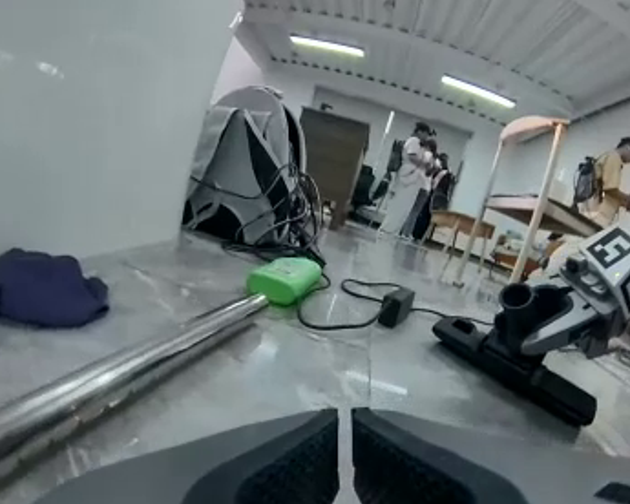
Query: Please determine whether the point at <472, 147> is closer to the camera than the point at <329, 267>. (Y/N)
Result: N
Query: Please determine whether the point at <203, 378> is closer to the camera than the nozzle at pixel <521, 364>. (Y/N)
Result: Y
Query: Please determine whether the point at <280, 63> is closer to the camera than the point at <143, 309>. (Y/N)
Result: N
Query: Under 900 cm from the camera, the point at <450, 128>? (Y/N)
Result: Y
